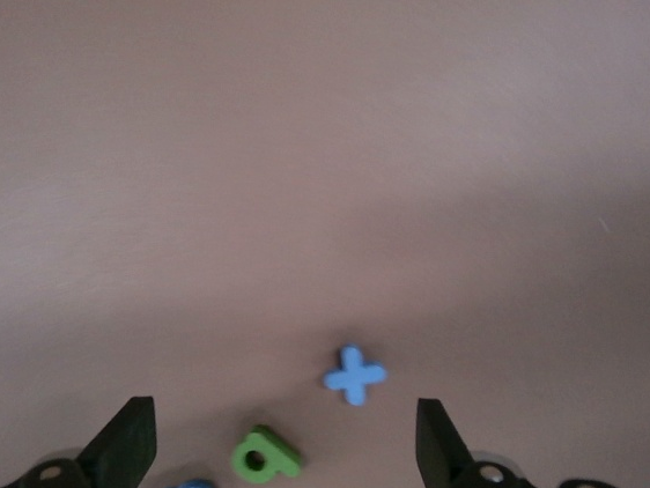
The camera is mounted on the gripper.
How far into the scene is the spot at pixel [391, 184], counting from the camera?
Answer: 22.5 centimetres.
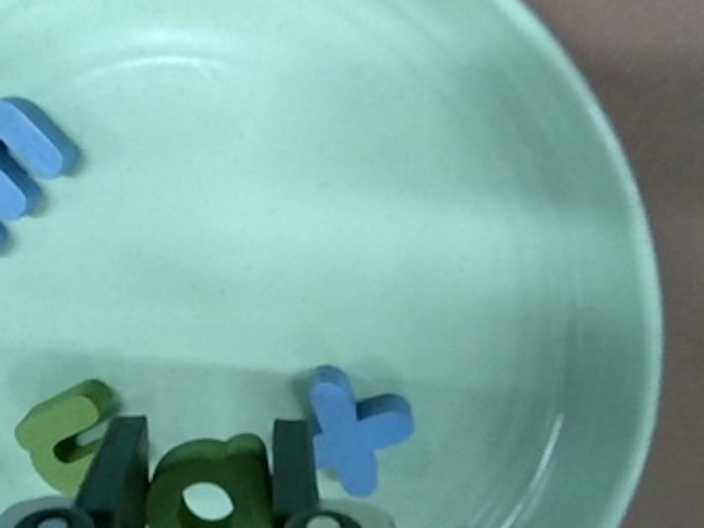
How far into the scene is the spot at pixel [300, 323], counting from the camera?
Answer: 18.9 centimetres.
